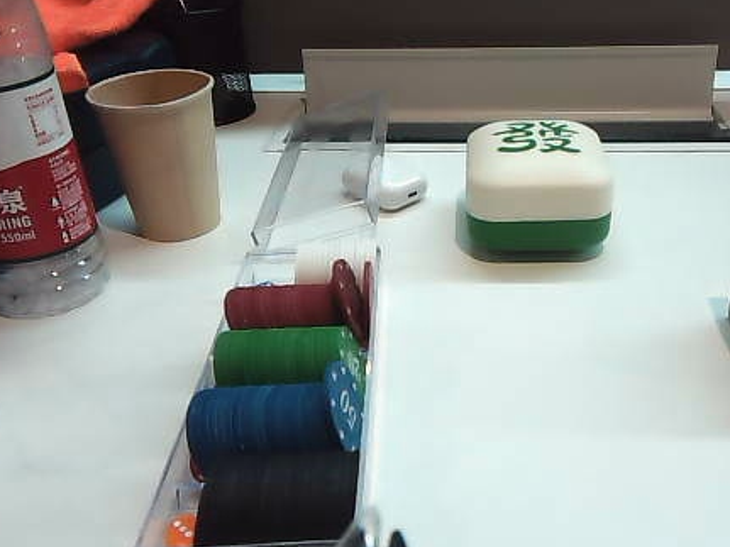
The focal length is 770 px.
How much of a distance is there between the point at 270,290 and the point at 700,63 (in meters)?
0.477

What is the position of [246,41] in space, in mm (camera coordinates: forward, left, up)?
(735, 110, 218)

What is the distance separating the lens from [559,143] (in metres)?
0.450

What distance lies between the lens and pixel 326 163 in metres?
0.596

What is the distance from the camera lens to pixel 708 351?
0.366m

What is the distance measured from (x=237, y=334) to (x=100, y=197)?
0.833 ft

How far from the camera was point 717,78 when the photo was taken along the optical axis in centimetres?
69.0

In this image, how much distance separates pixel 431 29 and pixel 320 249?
1.241 feet

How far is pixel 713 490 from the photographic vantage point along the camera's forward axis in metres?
0.292

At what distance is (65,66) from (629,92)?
0.454 m

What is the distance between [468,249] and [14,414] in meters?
0.256

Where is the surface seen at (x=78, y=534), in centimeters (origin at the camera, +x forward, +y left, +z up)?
(31.0, 10.8, -9.9)

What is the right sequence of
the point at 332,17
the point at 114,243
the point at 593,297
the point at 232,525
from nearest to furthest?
the point at 232,525 → the point at 593,297 → the point at 114,243 → the point at 332,17

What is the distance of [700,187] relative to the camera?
1.713 feet

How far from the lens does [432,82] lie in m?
0.691

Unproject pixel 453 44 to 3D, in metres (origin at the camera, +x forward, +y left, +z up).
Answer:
(0.708, -0.082, 0.214)

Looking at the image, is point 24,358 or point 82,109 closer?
point 24,358

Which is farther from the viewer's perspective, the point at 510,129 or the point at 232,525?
the point at 510,129

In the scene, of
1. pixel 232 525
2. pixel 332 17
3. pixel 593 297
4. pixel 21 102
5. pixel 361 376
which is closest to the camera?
pixel 232 525

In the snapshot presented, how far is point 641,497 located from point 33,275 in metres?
0.325

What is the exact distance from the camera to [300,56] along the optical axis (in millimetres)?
737

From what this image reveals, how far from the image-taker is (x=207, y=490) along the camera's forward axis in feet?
0.879

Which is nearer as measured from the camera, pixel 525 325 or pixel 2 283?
pixel 525 325
